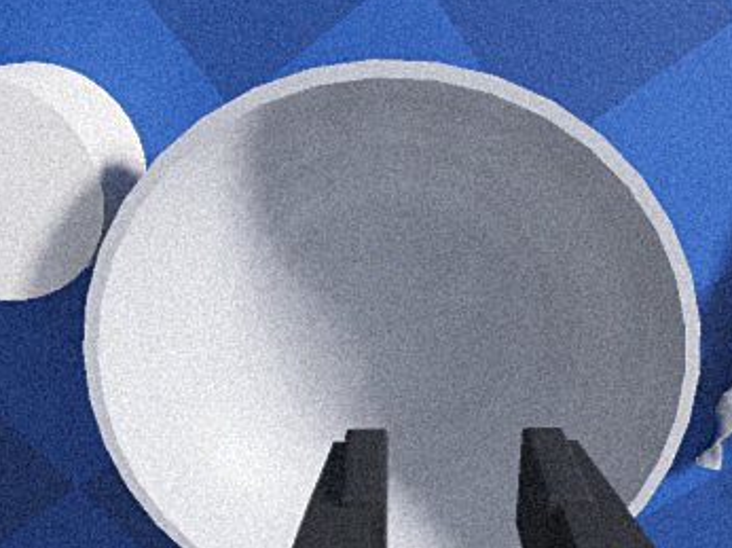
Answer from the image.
In image space, the end effector points at the cap after moving up.
Lining my fingers up with the bowl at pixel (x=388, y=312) takes a sideways move of 0.010 m to the left.
The spot at pixel (x=625, y=413) sits 0.083 m from the gripper's fingertips.
